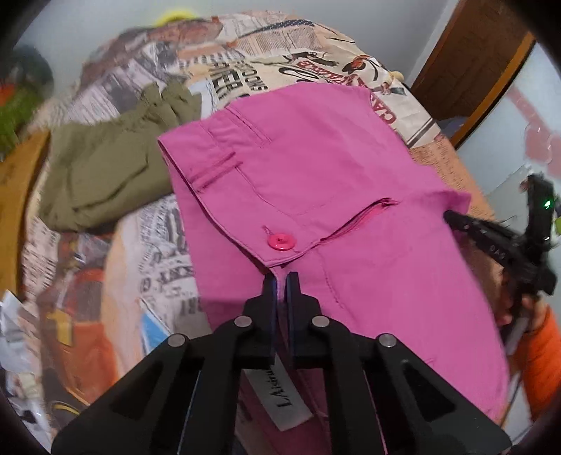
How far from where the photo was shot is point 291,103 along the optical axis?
20.8cm

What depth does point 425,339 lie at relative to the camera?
0.342 feet

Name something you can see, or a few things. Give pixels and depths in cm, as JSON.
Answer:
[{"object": "newspaper-print blanket", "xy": [245, 70], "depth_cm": 27.2}, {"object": "white label", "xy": [284, 399], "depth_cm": 8.1}, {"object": "pink button", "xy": [281, 242], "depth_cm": 12.8}]

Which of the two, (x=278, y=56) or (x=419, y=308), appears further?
(x=278, y=56)

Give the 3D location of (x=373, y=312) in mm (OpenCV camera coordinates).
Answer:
(53, 51, 110)

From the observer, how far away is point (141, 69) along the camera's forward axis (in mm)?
302

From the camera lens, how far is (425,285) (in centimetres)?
13.2

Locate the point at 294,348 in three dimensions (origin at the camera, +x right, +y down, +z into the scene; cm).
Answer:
(0.5, 4.3, 6.7)

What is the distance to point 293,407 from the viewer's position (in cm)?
7.9

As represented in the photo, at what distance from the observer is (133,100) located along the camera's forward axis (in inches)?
11.52

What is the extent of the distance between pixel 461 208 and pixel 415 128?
17.5 centimetres

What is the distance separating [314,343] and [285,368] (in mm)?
39

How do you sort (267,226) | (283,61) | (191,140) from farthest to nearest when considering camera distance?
(283,61)
(191,140)
(267,226)

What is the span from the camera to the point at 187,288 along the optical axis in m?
0.129

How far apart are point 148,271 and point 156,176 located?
0.312 feet

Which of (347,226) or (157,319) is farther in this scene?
(347,226)

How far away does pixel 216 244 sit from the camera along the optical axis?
0.141 m

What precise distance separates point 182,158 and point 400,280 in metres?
0.195
